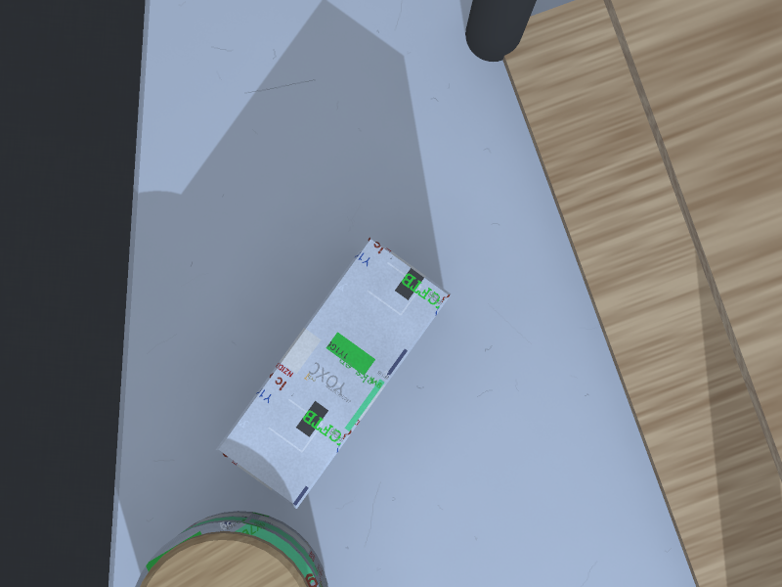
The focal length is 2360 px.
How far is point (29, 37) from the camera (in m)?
1.48
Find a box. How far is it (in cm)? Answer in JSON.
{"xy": [333, 372], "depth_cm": 77.8}
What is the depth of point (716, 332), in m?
0.84
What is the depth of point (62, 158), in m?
1.47
